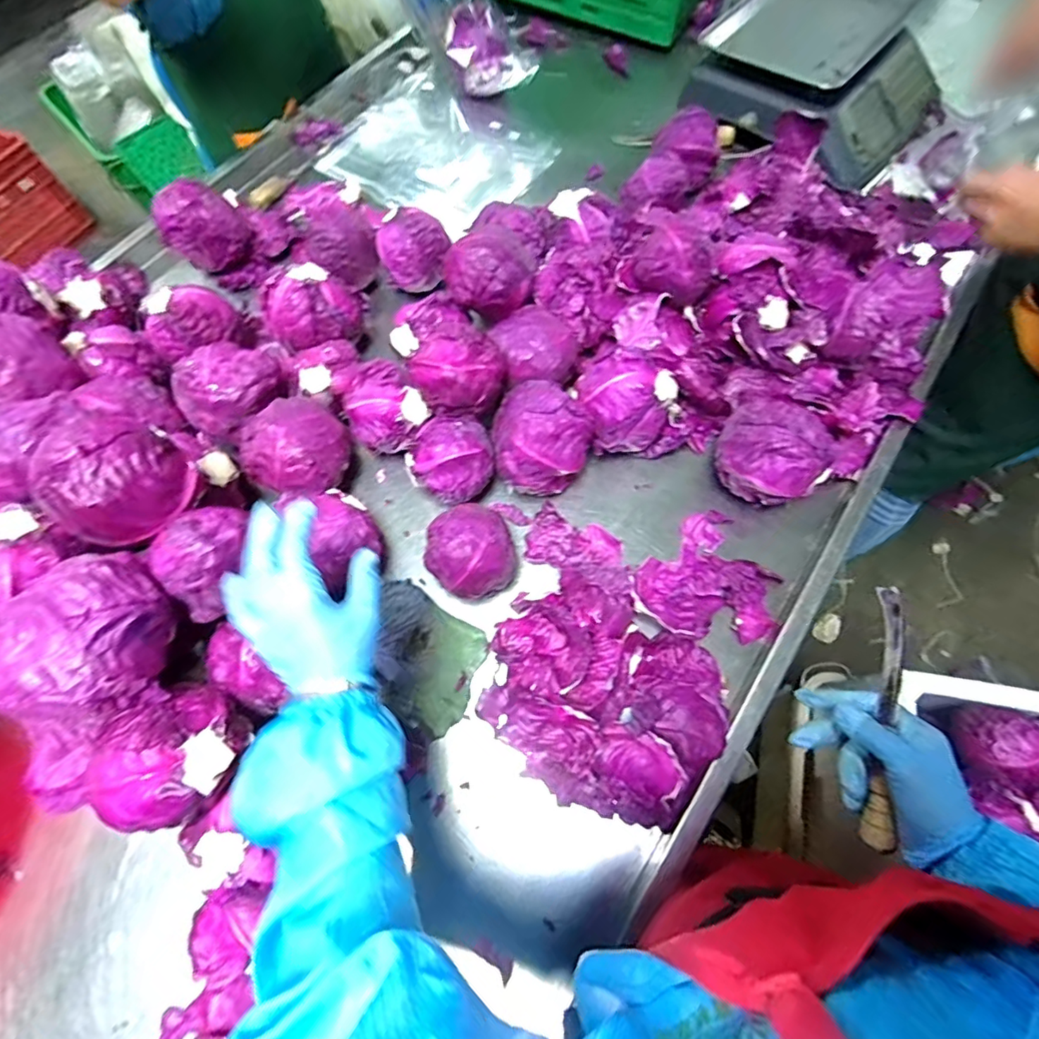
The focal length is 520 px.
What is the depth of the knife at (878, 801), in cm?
41.5
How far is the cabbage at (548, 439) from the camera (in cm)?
61.8
